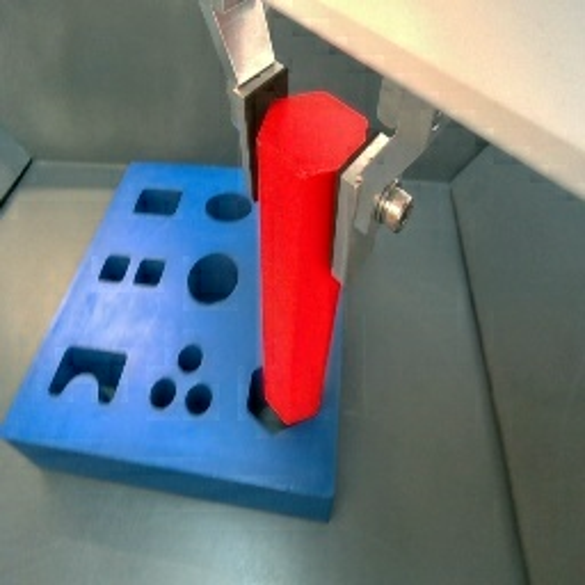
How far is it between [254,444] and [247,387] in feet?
0.103

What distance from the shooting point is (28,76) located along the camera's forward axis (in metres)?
0.416

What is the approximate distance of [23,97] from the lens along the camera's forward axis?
433mm

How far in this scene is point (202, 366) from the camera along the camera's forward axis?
0.257 meters

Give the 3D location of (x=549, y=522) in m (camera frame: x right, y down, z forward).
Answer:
(0.168, 0.110, 0.226)

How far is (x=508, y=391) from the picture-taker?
27.6 centimetres

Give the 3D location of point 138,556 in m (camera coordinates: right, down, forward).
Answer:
(-0.102, 0.137, 0.244)

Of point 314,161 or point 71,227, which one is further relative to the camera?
point 71,227

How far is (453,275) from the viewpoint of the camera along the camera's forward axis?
1.157ft

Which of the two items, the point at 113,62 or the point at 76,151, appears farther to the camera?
the point at 76,151

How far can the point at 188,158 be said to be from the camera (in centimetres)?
44.9

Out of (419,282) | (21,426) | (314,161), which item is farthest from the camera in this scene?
(419,282)

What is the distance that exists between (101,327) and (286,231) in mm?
207

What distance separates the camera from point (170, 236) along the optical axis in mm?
324

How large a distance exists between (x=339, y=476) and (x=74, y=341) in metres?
0.216

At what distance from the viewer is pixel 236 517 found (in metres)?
0.253

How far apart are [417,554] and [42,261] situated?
41.1 cm

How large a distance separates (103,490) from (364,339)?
22.9 cm

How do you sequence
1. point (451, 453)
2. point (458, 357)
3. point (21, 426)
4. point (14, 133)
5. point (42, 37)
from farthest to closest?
point (14, 133) > point (42, 37) > point (458, 357) > point (451, 453) > point (21, 426)

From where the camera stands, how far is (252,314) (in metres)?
0.278

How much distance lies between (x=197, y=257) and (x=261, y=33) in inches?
7.94

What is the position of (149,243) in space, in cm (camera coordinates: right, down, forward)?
(-12.3, -3.3, 32.0)
